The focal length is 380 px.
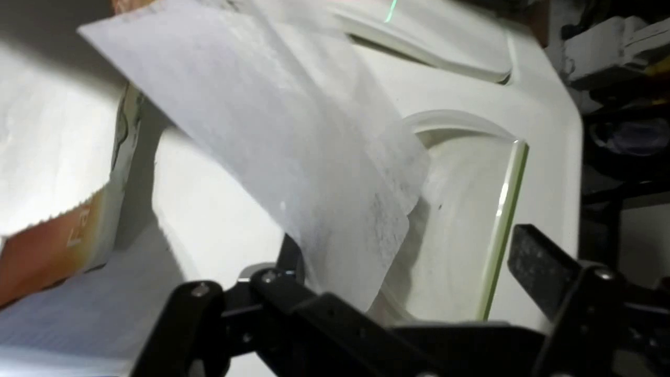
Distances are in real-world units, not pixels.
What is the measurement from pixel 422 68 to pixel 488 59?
3.50 inches

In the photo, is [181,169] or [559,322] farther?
[181,169]

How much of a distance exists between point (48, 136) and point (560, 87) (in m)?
0.476

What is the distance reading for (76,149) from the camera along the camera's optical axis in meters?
0.251

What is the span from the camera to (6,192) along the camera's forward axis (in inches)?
9.39

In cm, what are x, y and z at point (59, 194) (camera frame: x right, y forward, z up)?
(-17.8, 24.7, -0.2)

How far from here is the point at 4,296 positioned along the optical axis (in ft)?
0.468

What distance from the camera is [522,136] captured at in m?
0.387

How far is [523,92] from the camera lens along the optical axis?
39.8cm

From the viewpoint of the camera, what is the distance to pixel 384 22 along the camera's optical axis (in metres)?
0.351

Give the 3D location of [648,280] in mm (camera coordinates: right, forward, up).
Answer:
(1226, 1516, -353)

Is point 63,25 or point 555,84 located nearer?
point 63,25

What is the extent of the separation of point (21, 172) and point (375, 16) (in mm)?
295

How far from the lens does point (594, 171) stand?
1.709m

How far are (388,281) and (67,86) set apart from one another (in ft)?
0.897

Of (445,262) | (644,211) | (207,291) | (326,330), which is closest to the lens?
(326,330)

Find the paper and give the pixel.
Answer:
(292, 131)

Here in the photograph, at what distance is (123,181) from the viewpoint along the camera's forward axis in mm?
252
